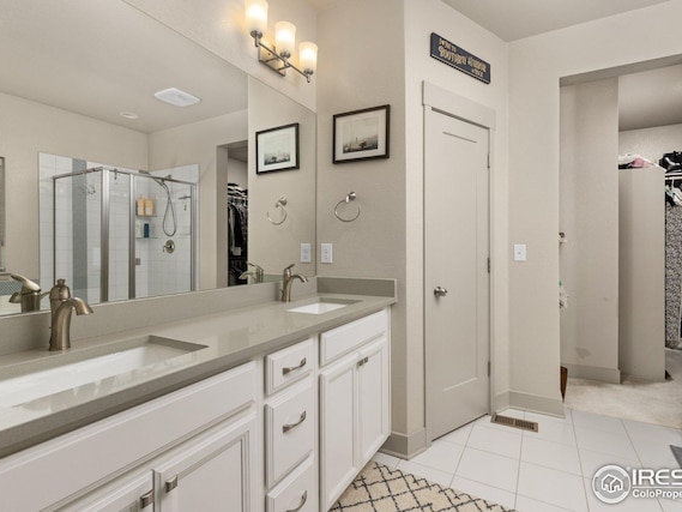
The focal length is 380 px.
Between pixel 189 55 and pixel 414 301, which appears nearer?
pixel 189 55

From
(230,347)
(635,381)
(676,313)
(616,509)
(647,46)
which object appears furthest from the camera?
(676,313)

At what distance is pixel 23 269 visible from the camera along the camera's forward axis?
120cm

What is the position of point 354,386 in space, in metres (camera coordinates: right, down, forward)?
(0.06, 0.61, 1.78)

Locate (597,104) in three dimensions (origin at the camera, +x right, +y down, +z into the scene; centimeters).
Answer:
(219, -129, 318)

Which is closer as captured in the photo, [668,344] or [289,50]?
[289,50]

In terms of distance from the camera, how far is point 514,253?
9.22 ft

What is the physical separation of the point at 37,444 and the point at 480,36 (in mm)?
3092

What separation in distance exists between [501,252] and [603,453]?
136cm

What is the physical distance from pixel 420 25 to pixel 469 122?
674 millimetres

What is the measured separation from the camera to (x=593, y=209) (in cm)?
322

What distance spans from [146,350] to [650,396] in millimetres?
3548

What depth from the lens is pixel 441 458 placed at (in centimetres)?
214

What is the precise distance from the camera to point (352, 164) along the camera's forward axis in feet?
7.76

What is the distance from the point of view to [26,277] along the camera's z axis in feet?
3.96

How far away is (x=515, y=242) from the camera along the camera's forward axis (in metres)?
2.80

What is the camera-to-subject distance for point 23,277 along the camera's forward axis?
3.91 feet

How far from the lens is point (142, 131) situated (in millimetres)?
1515

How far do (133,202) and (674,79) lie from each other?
4.48 metres

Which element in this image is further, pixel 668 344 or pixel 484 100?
pixel 668 344

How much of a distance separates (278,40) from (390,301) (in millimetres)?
1530

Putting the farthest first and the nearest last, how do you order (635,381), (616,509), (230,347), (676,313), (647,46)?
1. (676,313)
2. (635,381)
3. (647,46)
4. (616,509)
5. (230,347)

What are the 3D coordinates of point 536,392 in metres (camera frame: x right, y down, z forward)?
(1.42, 0.99, 2.72)
